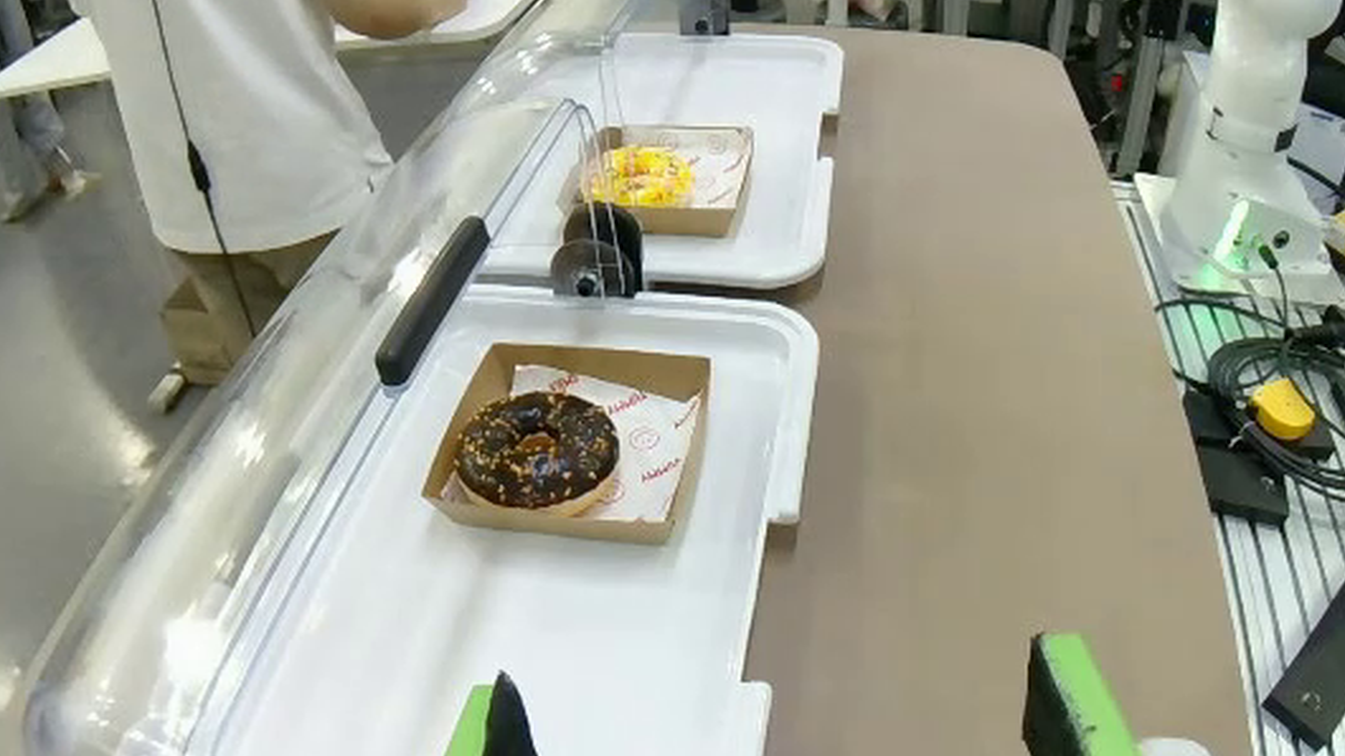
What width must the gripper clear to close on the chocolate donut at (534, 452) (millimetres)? approx. 91 millimetres
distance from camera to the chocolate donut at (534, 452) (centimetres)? approx. 51.1 centimetres
